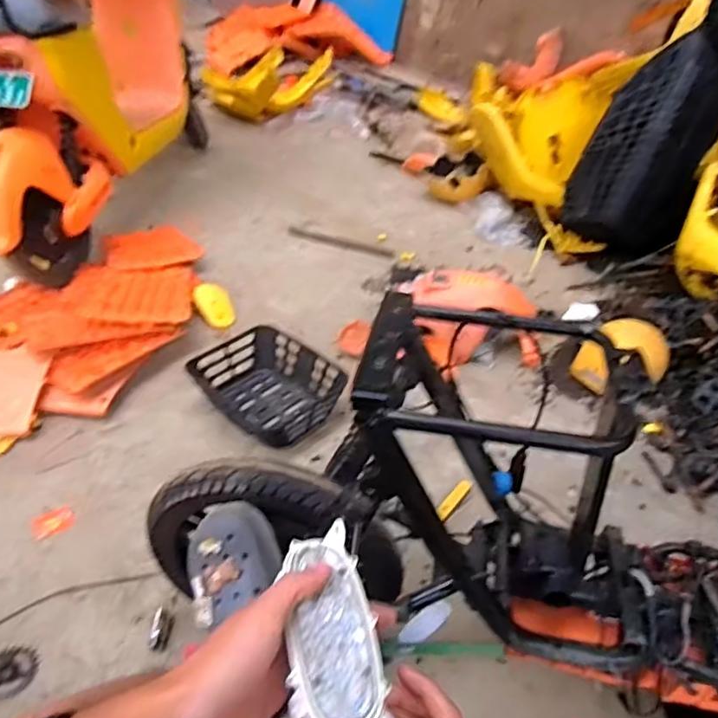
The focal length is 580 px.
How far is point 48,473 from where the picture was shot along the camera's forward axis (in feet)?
4.066

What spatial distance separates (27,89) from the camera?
5.086ft

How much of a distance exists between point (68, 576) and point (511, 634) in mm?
836

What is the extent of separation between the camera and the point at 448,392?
0.760 meters

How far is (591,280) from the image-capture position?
2.012 m

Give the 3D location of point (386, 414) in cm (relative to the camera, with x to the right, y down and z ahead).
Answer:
(2.6, 5.2, 52.6)

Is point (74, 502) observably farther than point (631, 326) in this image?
No

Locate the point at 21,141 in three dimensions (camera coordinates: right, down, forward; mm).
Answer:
(-856, -544, 1562)

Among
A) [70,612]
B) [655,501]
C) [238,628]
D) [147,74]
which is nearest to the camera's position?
[238,628]

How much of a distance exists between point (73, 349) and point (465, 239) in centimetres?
136.2

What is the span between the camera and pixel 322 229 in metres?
2.152

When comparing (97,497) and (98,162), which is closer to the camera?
(97,497)

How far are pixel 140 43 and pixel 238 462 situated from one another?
6.592 feet

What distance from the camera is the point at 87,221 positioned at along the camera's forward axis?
1.754m

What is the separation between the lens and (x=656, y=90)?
1907mm

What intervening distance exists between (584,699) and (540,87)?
2005 millimetres

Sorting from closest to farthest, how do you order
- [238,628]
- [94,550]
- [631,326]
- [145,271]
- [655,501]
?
1. [238,628]
2. [94,550]
3. [655,501]
4. [631,326]
5. [145,271]

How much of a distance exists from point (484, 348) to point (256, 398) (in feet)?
2.057

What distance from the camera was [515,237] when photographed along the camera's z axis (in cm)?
218.1

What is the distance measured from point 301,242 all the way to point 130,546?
1.262 metres

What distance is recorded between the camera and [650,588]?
0.748 meters

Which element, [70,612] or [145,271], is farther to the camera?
[145,271]

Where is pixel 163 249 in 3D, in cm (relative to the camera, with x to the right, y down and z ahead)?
(-61.5, -33.6, 188.9)
